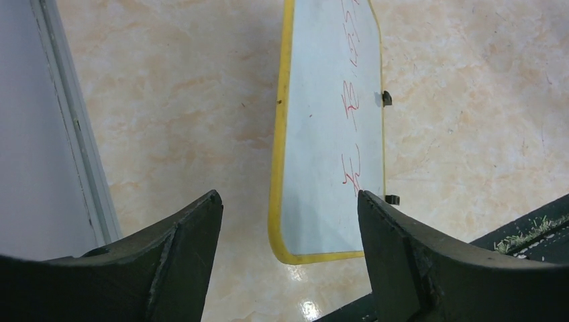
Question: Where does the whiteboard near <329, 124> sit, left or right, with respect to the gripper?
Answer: right

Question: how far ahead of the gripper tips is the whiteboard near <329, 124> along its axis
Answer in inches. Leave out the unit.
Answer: 3.6

